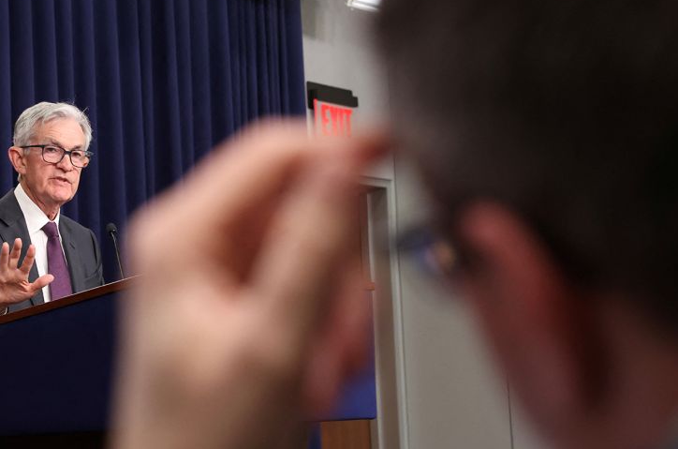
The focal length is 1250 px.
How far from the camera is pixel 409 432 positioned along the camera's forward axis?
7.79 metres

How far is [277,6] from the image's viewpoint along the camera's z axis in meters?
7.06

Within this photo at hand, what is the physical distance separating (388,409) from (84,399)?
17.8 feet

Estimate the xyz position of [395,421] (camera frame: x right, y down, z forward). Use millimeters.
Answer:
(350, 1216, 7735)

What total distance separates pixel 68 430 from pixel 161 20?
430 cm

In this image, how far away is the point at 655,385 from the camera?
0.42 m

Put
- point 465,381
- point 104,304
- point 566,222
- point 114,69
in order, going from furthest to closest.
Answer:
1. point 465,381
2. point 114,69
3. point 104,304
4. point 566,222

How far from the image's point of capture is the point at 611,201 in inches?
16.1

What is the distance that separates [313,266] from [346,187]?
35mm

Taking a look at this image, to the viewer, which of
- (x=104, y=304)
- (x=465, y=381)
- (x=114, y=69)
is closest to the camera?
(x=104, y=304)

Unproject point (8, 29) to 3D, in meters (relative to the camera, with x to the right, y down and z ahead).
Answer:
(-1.51, -0.89, 5.74)

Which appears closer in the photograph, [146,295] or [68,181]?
[146,295]

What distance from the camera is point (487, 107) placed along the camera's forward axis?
0.44 m

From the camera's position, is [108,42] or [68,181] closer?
[68,181]

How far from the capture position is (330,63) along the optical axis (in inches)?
296

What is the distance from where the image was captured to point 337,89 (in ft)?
24.5

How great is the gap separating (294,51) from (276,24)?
180 mm

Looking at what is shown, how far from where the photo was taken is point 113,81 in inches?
242

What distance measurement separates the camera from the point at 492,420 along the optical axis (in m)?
7.76

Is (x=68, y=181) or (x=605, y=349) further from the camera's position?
(x=68, y=181)

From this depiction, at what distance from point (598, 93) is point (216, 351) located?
162 millimetres

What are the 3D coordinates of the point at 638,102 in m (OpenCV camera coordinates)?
(0.09, -0.04, 0.40)

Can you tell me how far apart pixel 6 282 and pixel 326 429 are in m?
4.18
